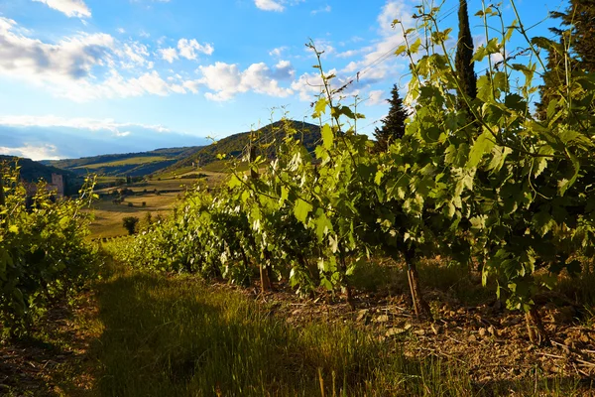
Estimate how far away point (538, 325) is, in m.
2.574
